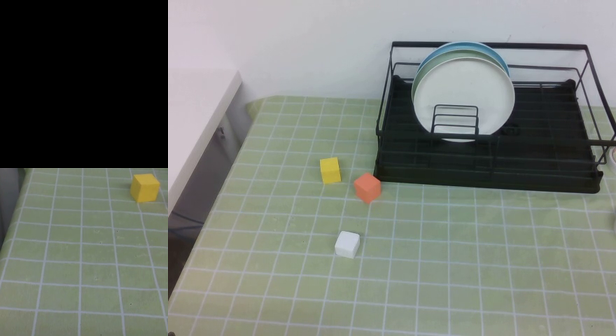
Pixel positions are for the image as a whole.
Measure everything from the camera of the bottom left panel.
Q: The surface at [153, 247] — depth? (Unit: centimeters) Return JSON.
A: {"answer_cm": 45.7}
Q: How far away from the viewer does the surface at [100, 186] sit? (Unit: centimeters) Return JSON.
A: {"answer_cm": 59.6}
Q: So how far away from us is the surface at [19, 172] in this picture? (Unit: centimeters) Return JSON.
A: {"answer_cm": 86.5}
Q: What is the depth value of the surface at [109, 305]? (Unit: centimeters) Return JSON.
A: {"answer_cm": 36.8}
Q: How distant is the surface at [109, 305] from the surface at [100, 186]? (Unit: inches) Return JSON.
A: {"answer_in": 11.8}
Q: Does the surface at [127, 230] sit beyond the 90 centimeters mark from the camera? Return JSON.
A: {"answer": false}
